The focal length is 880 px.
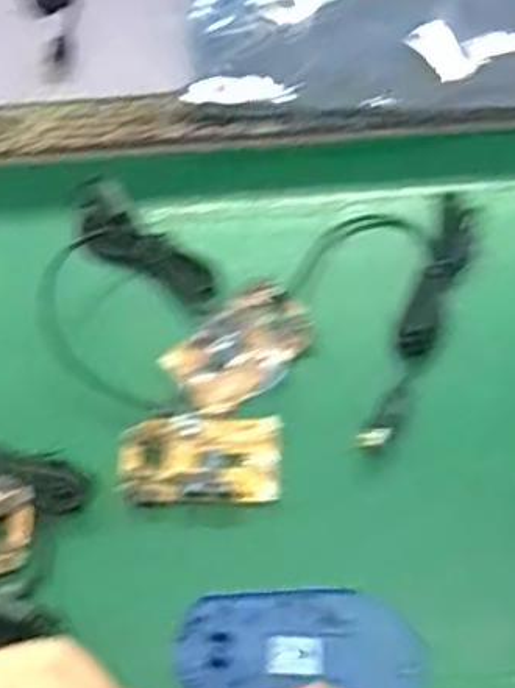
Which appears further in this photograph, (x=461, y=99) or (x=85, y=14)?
(x=85, y=14)

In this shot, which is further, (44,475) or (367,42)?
(367,42)

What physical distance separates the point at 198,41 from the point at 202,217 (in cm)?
16.9

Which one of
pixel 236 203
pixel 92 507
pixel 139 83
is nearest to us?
pixel 92 507

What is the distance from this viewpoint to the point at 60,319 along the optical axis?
515 millimetres

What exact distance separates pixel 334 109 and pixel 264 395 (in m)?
0.221

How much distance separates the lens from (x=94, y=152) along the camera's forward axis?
57.7 cm

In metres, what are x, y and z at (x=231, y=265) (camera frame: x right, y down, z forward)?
(-0.015, -0.046, 0.515)

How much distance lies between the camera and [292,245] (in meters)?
0.526

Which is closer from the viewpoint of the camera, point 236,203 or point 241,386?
point 241,386

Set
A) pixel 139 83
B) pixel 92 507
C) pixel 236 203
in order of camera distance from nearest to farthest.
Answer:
pixel 92 507 → pixel 236 203 → pixel 139 83

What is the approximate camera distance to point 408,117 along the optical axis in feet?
1.910

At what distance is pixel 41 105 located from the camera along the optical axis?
599 mm

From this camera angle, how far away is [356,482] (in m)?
0.454

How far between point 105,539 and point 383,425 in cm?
15.3

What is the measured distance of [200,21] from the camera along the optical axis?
0.625m

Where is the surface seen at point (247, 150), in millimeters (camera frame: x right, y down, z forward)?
(-7, -127, 573)

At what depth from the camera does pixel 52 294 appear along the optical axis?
521mm

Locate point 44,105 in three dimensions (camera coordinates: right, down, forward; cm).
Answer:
(-14.6, -16.4, 59.8)

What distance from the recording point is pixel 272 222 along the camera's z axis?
1.757 ft

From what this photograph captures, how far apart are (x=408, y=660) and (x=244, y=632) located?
77 millimetres

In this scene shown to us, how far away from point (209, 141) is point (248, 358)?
176 mm

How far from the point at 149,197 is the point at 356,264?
13.8 cm
